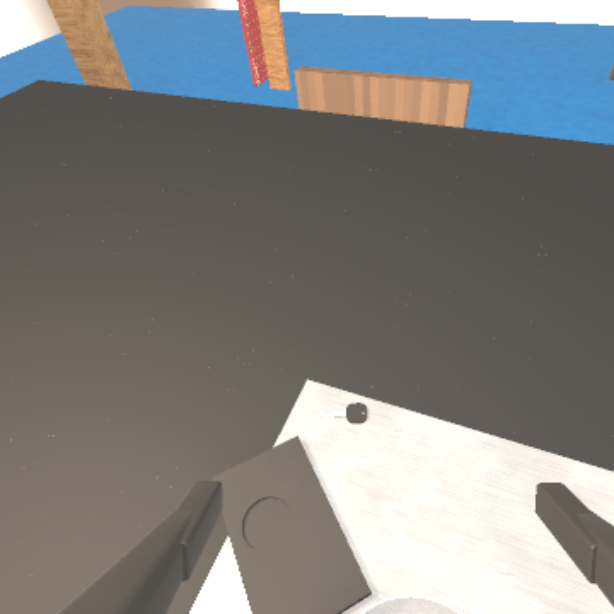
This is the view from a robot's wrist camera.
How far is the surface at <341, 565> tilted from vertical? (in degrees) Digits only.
90
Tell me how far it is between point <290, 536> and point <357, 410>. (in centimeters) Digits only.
14.1
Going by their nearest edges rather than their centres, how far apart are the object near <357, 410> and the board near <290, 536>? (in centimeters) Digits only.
3.4
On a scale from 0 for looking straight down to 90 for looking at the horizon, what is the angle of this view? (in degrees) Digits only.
43
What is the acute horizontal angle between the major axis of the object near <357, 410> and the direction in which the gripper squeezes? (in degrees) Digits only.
1
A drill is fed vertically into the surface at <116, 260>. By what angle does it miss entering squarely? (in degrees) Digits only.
0
